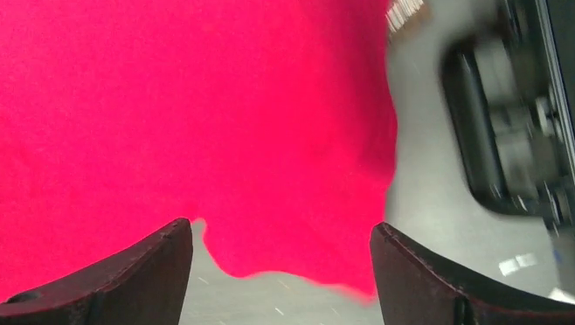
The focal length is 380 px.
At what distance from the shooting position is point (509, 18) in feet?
0.78

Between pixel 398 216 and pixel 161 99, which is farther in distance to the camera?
pixel 161 99

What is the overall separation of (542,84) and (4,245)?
21.22 inches

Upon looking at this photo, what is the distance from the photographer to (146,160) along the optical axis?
38.1 centimetres

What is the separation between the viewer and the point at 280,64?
1.035ft

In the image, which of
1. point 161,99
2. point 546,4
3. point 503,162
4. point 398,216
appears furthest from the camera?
point 161,99

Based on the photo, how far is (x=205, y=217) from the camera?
39.0 centimetres

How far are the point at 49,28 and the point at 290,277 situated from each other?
332 mm

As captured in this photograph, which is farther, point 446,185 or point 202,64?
point 202,64

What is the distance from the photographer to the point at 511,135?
10.68 inches

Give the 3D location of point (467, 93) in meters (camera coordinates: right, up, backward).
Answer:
(0.128, 0.049, -0.271)

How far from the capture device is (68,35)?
0.36 m

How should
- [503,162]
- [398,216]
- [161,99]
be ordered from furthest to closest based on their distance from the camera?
[161,99] > [398,216] > [503,162]

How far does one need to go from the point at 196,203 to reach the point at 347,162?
0.533 feet

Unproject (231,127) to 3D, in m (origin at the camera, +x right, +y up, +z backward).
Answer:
(-0.051, 0.032, -0.348)

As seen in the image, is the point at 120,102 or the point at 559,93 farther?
the point at 120,102

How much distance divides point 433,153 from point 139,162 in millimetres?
280

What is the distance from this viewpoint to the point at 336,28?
296mm

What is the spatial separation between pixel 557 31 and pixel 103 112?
372 millimetres

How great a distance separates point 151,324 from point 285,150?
0.810ft

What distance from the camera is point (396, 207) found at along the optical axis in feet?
1.08

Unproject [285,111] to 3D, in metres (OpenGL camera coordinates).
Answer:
(-0.002, 0.044, -0.328)

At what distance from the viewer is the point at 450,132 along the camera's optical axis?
301mm
